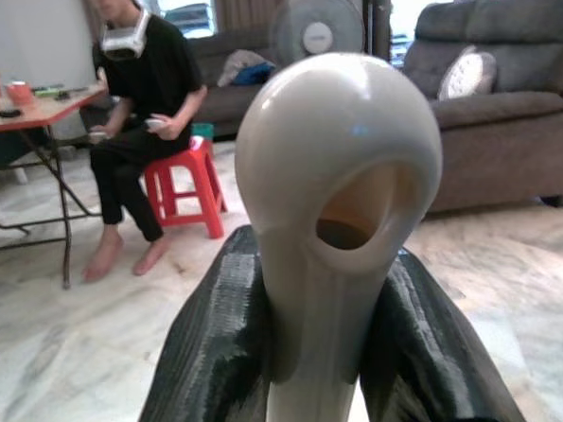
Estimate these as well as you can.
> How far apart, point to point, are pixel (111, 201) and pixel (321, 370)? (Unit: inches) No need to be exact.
~58in
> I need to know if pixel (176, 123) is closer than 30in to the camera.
no
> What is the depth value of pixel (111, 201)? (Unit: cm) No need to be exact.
It's roughly 142cm from the lens.
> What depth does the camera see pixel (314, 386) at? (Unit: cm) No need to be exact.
8cm or so.
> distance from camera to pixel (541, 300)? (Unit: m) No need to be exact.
Maybe 1.17m.
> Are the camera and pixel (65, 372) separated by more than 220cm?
no
